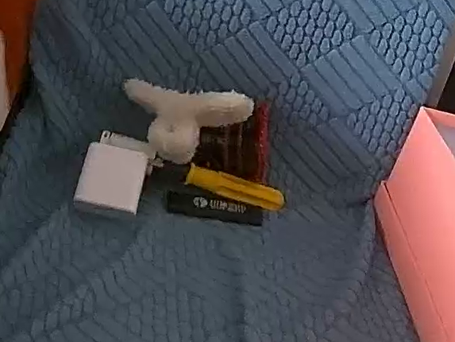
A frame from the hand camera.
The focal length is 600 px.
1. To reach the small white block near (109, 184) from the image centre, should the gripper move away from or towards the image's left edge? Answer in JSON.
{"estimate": "towards"}
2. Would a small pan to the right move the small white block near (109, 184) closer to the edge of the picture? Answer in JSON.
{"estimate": "yes"}
